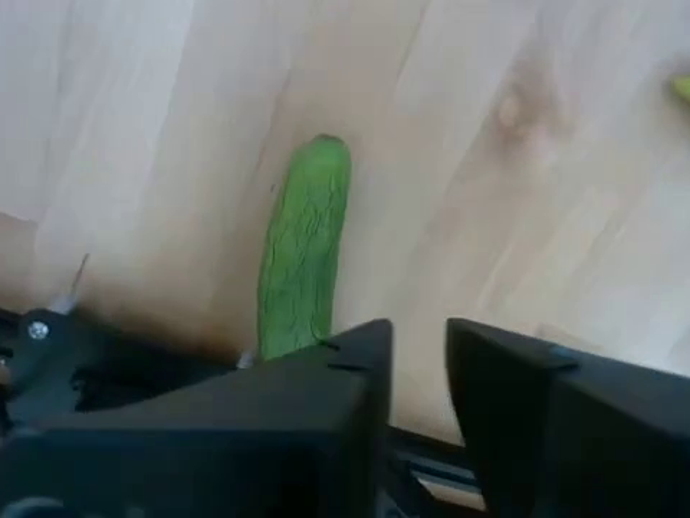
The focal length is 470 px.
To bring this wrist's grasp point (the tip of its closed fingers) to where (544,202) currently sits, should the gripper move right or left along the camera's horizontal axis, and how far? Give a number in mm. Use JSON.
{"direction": "right", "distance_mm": 91}

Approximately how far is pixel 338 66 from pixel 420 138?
0.052m

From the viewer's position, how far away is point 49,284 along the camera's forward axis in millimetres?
252

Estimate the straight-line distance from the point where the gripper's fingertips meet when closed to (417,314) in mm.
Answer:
166

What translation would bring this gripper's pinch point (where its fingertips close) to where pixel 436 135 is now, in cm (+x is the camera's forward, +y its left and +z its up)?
(12.3, -2.8, 8.2)

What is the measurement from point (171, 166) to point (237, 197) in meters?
0.034

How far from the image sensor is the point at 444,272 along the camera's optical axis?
0.262 meters

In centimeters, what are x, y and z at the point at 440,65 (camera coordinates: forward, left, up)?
(21.8, -4.6, 9.1)

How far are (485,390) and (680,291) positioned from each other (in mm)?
271

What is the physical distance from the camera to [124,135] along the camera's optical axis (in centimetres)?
22.5

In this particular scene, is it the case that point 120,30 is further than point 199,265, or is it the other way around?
point 199,265

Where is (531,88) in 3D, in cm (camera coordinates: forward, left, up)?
(22.4, -9.2, 8.4)

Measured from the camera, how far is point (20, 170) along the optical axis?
229 millimetres

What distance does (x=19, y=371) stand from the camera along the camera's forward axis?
0.790 ft

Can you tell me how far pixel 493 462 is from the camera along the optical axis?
0.241ft

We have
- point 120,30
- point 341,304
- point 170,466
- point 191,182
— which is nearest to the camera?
point 170,466

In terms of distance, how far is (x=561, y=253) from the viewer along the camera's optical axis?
261 mm

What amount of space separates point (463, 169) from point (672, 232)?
135 mm

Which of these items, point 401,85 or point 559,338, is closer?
point 401,85

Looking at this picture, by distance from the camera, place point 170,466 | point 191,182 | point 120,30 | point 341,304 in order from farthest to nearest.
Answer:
point 341,304 → point 191,182 → point 120,30 → point 170,466

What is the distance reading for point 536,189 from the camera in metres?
0.245

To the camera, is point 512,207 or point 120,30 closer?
point 120,30

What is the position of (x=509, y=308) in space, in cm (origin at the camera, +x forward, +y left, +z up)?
(27.4, -10.0, -3.0)

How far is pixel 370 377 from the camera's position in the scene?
0.210ft

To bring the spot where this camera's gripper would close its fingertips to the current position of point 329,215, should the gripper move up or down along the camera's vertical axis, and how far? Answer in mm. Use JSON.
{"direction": "up", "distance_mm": 41}

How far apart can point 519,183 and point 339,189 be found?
10.0cm

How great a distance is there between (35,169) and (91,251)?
4.5cm
